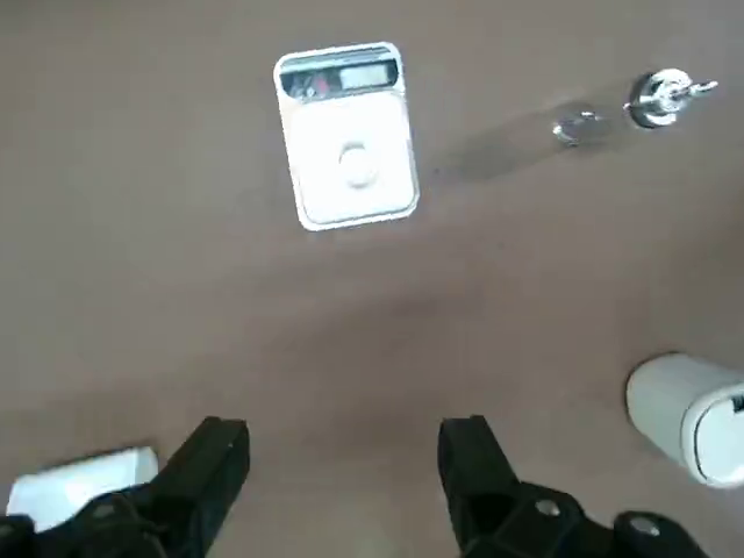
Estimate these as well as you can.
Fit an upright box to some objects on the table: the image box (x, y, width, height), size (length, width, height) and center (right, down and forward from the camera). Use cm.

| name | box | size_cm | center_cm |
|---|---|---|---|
| white digital scale | [274, 43, 146, 187] | [20.6, 14.9, 2.6] | [-2.9, -17.1, 54.7] |

